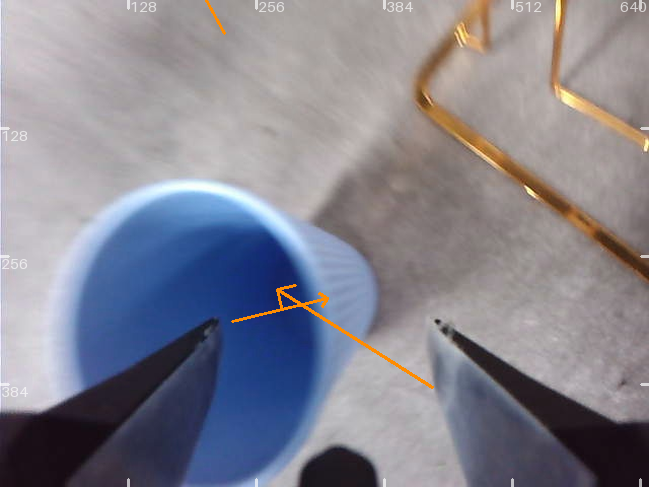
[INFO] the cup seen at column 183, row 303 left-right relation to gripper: left
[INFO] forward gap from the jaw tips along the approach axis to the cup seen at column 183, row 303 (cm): 4
